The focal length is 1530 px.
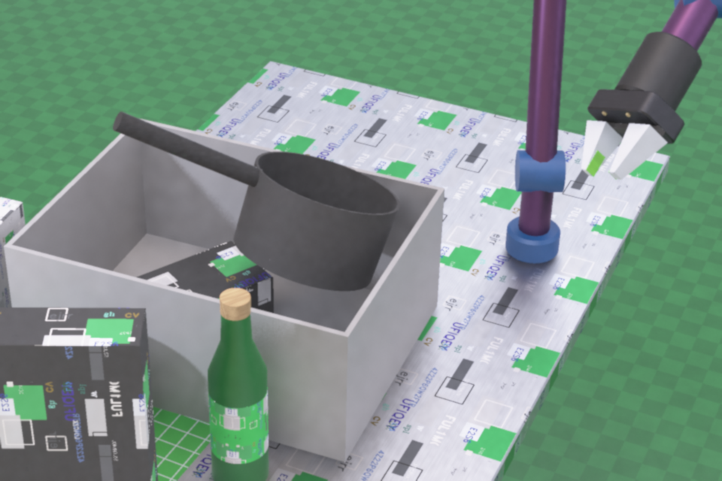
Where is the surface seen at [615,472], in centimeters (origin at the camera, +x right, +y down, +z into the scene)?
(44.1, 40.2, 264.8)

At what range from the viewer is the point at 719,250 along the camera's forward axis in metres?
3.209

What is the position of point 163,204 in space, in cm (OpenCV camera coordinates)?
(-24.9, -4.5, 193.0)

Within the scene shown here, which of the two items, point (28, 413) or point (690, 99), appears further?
point (690, 99)

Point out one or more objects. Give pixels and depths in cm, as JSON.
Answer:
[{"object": "bottle", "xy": [238, 396], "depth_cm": 151.5}]

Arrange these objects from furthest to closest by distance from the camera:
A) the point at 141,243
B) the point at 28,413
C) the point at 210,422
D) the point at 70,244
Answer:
the point at 141,243, the point at 70,244, the point at 210,422, the point at 28,413

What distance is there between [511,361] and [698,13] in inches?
19.24

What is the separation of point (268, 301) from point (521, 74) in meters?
2.139

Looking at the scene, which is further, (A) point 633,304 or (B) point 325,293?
(A) point 633,304

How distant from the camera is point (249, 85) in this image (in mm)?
2302

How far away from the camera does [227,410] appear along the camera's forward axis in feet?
5.009

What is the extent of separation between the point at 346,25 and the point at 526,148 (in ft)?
7.233

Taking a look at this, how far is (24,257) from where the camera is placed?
1.645 m

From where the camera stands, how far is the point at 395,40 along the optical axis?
13.000 feet

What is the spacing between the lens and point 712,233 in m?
3.262

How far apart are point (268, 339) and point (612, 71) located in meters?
2.445

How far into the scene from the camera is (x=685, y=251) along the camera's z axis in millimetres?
3204

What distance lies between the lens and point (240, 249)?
169.8 cm
